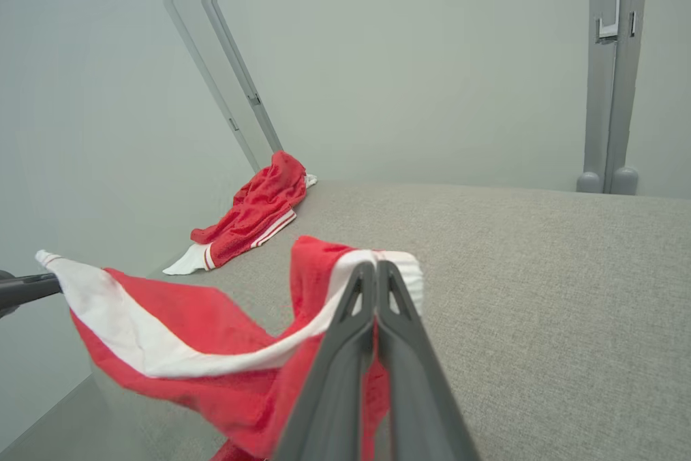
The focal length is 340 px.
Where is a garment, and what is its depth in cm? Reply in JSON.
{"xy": [259, 215], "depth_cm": 51.9}
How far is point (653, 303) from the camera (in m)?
0.242
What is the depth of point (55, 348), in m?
0.787
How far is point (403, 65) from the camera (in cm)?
72.2
